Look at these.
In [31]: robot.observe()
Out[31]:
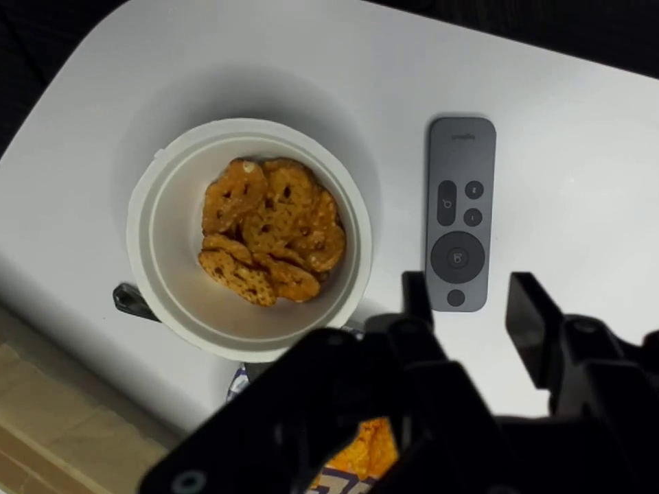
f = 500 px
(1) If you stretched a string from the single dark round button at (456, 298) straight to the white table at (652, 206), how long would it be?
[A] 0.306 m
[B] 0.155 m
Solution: [B]
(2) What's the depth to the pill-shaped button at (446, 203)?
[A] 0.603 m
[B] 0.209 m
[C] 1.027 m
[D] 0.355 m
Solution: [D]
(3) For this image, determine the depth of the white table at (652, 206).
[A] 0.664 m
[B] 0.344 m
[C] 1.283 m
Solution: [B]
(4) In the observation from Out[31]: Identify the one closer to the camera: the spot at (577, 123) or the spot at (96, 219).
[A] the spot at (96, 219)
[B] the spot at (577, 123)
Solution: [B]
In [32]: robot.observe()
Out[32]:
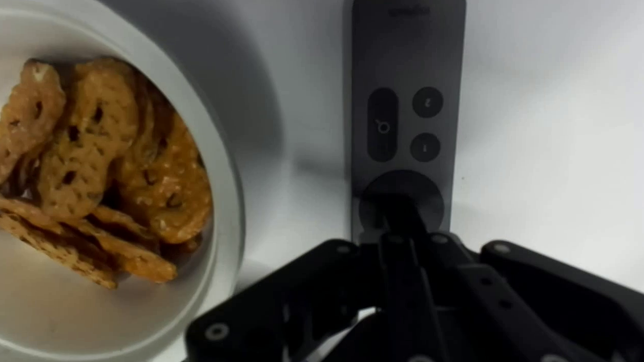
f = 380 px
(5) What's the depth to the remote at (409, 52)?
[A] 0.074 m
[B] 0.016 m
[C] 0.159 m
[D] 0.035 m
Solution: [C]
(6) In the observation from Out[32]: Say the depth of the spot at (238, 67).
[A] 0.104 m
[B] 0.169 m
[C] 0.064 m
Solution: [B]
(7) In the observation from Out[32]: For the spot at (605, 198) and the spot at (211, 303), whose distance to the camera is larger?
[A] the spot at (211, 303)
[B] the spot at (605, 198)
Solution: [B]
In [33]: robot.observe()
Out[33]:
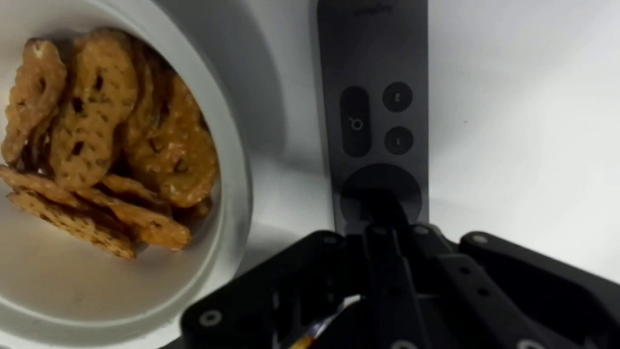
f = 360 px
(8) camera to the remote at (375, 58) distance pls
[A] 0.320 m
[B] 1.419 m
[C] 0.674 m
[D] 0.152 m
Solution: [D]
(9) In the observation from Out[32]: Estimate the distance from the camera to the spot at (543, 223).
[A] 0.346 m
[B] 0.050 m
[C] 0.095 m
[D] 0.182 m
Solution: [D]
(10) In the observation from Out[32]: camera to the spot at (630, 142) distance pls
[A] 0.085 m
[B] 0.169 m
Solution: [B]
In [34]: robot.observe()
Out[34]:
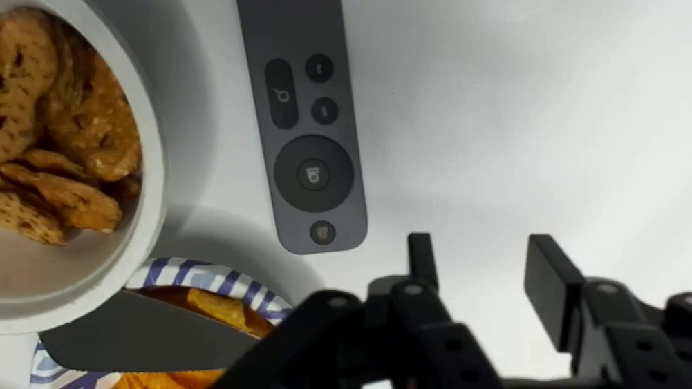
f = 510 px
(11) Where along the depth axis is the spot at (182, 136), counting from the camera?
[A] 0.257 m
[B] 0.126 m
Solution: [A]
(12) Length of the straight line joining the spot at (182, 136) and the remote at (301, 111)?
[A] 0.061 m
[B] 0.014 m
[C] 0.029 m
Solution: [A]
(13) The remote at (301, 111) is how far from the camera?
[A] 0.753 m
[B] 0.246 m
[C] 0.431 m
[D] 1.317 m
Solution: [B]
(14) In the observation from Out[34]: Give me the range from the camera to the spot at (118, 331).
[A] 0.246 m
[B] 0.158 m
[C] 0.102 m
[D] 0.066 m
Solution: [A]
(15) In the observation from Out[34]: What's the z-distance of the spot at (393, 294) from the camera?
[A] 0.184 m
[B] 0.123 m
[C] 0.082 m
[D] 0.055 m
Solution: [B]
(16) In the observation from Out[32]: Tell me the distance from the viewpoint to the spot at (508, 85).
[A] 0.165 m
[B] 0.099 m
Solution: [A]
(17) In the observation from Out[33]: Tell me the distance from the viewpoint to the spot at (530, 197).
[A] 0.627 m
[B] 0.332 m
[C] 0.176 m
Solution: [C]
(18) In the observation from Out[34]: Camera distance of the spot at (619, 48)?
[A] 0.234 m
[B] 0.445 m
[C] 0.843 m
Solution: [A]
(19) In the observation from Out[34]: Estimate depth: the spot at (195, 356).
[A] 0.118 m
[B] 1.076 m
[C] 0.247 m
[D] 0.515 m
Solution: [C]
